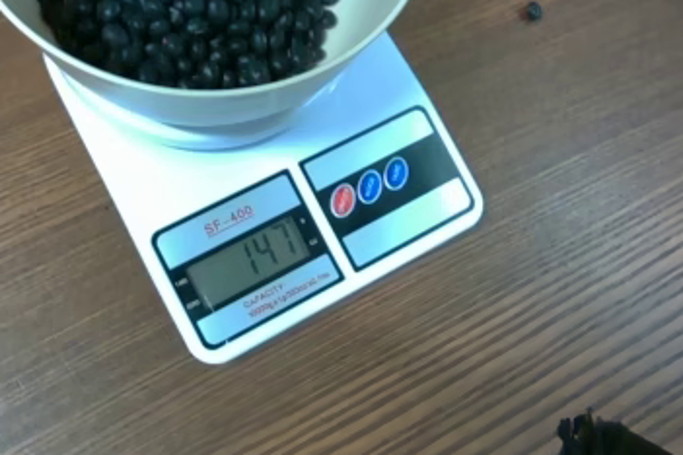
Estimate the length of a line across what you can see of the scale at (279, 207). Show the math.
Real size ≈ 15.0 cm
Opposite edges: (122, 217), (411, 72)
Size in the image = √((411 − 122)² + (217 − 72)²) = 323 px
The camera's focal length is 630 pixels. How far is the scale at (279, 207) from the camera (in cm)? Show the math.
Distance = focal length × real size / size in the image = 630 × 15.0 / 323 = 29.3 cm
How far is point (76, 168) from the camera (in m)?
0.294
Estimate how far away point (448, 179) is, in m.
0.294
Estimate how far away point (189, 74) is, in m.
0.252
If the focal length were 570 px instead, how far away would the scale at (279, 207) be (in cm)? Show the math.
Distance = focal length × real size / size in the image = 570 × 15.0 / 323 = 26.5 cm
